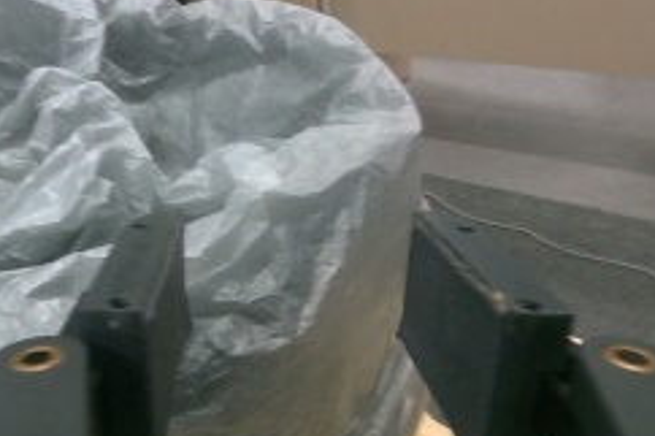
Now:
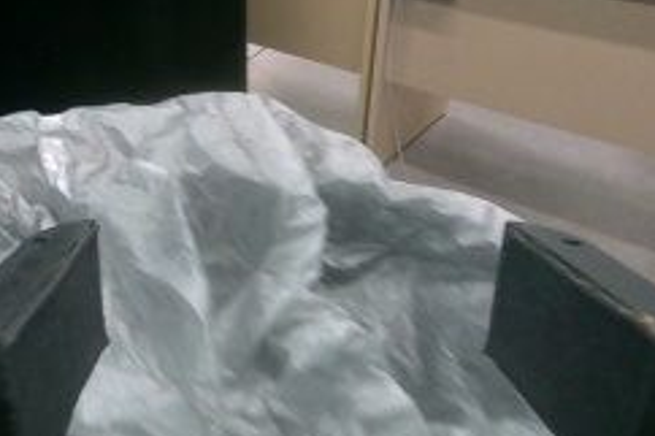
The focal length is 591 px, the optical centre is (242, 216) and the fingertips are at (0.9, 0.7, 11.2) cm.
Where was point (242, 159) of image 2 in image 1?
out of view
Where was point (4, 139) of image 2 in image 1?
out of view
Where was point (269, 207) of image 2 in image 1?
[55, 27]
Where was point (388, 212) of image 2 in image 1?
[165, 35]
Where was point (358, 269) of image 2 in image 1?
[150, 87]
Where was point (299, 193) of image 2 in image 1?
[82, 17]
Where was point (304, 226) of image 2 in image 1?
[85, 40]
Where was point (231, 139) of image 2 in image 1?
out of view
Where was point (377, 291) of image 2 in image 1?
[165, 100]
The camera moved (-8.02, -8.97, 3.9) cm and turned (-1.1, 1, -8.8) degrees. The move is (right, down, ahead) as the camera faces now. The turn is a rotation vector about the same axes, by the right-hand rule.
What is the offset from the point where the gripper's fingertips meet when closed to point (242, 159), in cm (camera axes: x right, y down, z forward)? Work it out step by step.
In image 1: out of view, so can't triangulate
Estimated depth ≈ 21.5 cm
Right of the camera = (x - centre x) × depth / focal length = (242 - 242) × 21.5 / 591 = 0.0 cm
Down from the camera = (y - centre y) × depth / focal length = (159 - 216) × 21.5 / 591 = -2.1 cm
Offset = (right, down, depth) - fingertips = (0.0, -2.1, 21.5) - (0.9, 0.7, 11.2) = (-0.9, -2.8, 10.3) cm
Would the fingertips close on that exact spot? no
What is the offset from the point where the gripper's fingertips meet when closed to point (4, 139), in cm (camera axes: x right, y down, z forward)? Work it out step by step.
In image 1: out of view, so can't triangulate
Estimated depth ≈ 19.1 cm
Right of the camera = (x - centre x) × depth / focal length = (4 - 242) × 19.1 / 591 = -7.7 cm
Down from the camera = (y - centre y) × depth / focal length = (139 - 216) × 19.1 / 591 = -2.5 cm
Offset = (right, down, depth) - fingertips = (-7.7, -2.5, 19.1) - (0.9, 0.7, 11.2) = (-8.6, -3.2, 7.9) cm
Would the fingertips close on that exact spot? no
